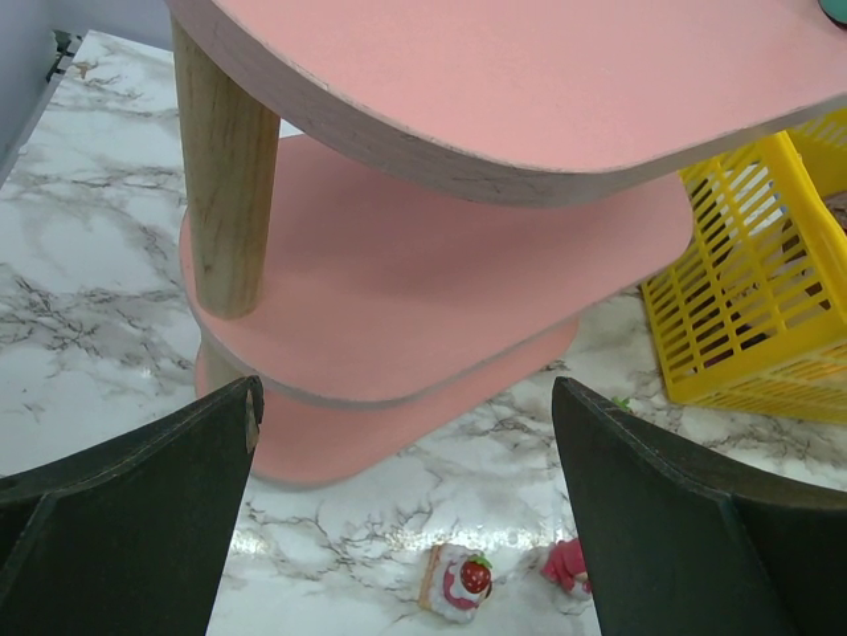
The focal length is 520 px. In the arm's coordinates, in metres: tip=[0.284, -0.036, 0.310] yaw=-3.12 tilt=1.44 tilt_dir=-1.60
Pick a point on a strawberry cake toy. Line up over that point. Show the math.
Strawberry cake toy: at (458, 582)
Spot straight below the gripper: (293, 547)
Error right in the image ≈ 0.109 m
Error up in the image ≈ -0.025 m
Image right, in the arm's axes = (cos(yaw), sin(yaw)) = (cos(-3.12), sin(-3.12)) = (-1.000, -0.022)
Image up, in the arm's axes = (-sin(yaw), cos(yaw)) = (0.022, -1.000)
Move = error right × image right + error up × image up = 0.109 × (-1.000, -0.022) + (-0.025) × (0.022, -1.000) = (-0.110, 0.023) m
New position = tip + move = (0.284, -0.036) + (-0.110, 0.023) = (0.174, -0.013) m
Distance to move = √((-0.110)² + 0.023²) = 0.112 m
Already lined up (within 0.02 m)? 0.112 ≥ 0.02, so no
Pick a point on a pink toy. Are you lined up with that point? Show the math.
Pink toy: at (568, 567)
Spot straight below the gripper: (293, 547)
Error right in the image ≈ 0.214 m
Error up in the image ≈ -0.010 m
Image right, in the arm's axes = (cos(yaw), sin(yaw)) = (cos(-3.12), sin(-3.12)) = (-1.000, -0.022)
Image up, in the arm's axes = (-sin(yaw), cos(yaw)) = (0.022, -1.000)
Move = error right × image right + error up × image up = 0.214 × (-1.000, -0.022) + (-0.010) × (0.022, -1.000) = (-0.214, 0.005) m
New position = tip + move = (0.284, -0.036) + (-0.214, 0.005) = (0.070, -0.031) m
Distance to move = √((-0.214)² + 0.005²) = 0.214 m
Lined up (within 0.02 m)? 0.214 ≥ 0.02, so no
